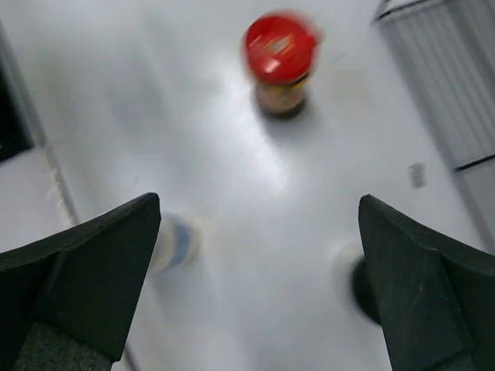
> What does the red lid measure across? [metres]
0.060 m
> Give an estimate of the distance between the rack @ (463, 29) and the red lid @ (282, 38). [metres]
0.286 m
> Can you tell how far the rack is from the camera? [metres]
0.447 m
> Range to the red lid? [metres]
0.307 m
